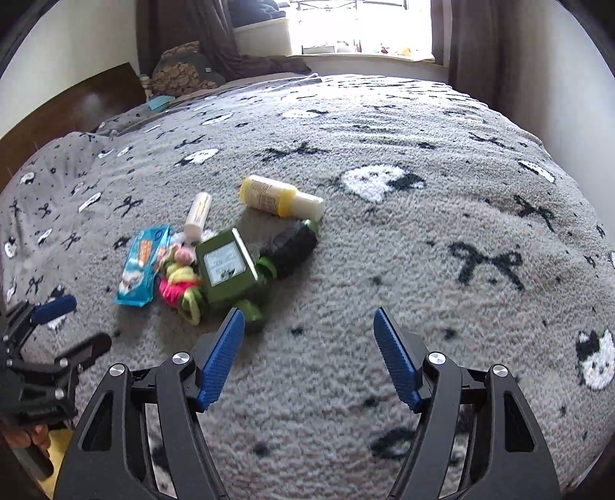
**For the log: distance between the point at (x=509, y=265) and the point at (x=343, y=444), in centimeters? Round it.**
19

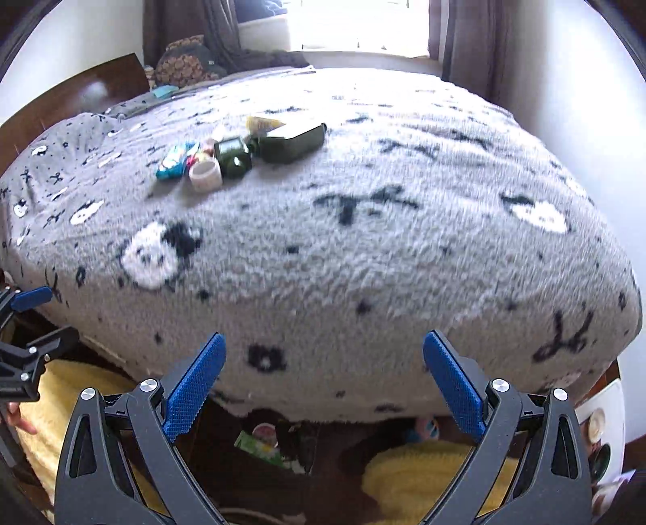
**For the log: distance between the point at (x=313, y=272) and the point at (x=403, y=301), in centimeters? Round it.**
6

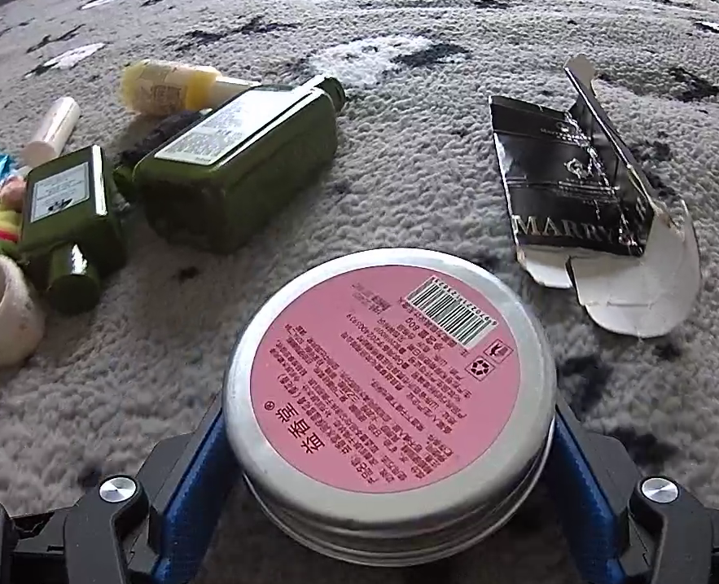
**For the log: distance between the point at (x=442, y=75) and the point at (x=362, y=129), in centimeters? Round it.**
7

